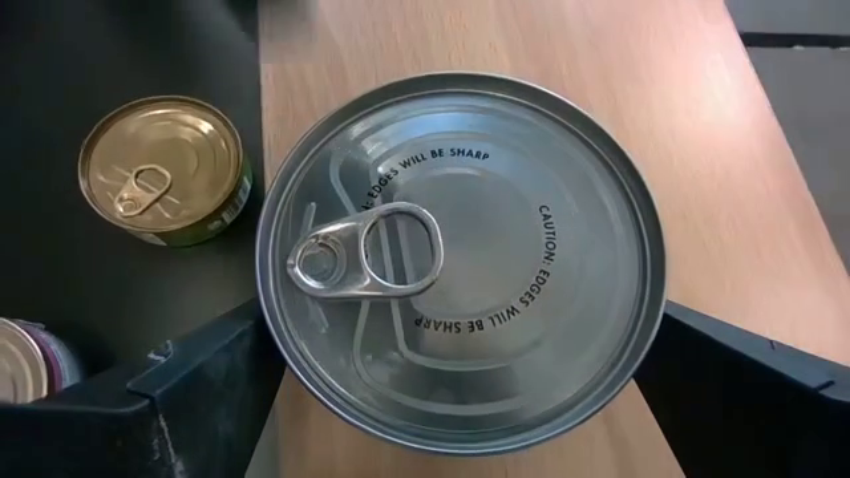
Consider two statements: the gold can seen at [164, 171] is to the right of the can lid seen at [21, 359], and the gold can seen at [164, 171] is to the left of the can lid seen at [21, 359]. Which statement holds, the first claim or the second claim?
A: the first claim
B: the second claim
A
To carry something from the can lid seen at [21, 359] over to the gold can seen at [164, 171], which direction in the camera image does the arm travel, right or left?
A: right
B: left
A
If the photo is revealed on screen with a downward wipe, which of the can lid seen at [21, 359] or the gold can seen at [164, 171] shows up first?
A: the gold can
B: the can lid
A
